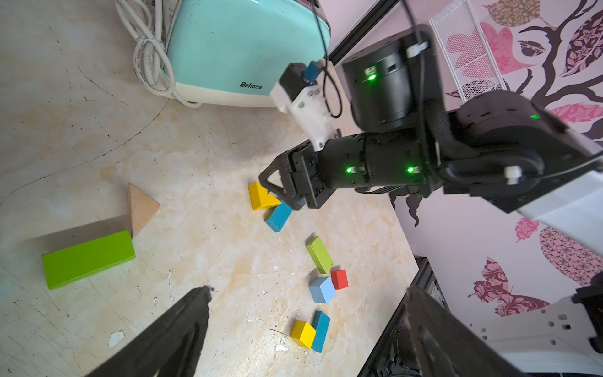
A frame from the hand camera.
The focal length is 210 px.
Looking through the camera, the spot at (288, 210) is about 38.2 cm away.
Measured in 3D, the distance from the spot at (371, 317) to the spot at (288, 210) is 29.6 cm.
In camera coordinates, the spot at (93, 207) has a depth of 23.2 cm.
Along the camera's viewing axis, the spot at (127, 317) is 22.1 cm out.
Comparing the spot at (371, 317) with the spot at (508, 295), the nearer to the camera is the spot at (371, 317).
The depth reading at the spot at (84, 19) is 28.4 cm.
